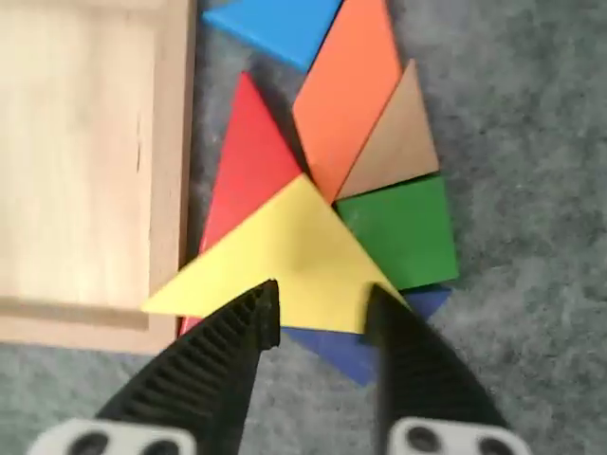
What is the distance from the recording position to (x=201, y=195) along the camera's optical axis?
155 millimetres

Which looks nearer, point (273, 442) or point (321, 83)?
point (321, 83)

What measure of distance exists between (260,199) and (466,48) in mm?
83

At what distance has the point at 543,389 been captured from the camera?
0.565 ft

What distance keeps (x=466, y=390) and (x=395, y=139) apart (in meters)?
0.081

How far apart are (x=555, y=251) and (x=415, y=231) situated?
0.055 meters

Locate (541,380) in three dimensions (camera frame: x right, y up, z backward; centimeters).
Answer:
(9.6, -6.3, -17.2)

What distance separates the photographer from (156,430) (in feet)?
0.242

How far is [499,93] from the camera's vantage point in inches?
5.66

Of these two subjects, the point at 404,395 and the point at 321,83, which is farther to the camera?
the point at 321,83

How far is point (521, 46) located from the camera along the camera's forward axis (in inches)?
5.50

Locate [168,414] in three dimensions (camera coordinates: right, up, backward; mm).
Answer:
(-24, -35, -79)

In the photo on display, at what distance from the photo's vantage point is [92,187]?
0.157 meters

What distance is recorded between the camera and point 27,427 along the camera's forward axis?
0.179 meters

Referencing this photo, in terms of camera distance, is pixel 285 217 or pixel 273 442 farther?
pixel 273 442

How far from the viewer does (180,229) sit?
0.151 metres

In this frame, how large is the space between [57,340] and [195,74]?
0.111 meters

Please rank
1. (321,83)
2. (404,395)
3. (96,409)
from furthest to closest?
(96,409), (321,83), (404,395)

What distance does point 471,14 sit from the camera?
0.137 metres

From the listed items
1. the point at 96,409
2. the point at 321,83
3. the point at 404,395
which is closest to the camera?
the point at 404,395

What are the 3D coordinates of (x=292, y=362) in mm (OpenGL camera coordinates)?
(-3, -55, -170)

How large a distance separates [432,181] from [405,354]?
6.7cm

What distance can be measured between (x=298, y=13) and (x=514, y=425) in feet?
0.579
